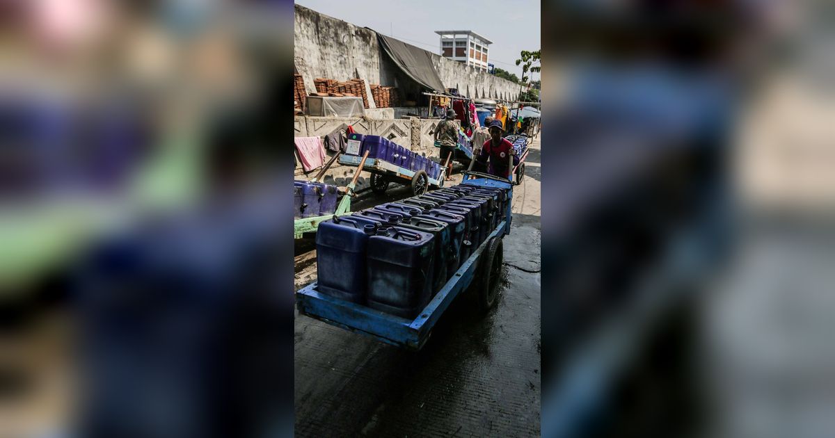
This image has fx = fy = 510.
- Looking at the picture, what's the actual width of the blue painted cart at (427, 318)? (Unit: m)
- ~1.03 metres.
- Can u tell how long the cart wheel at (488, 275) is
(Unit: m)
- ~0.66 metres.
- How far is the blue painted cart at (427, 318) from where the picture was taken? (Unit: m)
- ~3.26 metres.
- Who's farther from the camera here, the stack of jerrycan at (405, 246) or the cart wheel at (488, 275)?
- The cart wheel.
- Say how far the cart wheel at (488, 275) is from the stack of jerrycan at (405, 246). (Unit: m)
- ~1.38 metres.
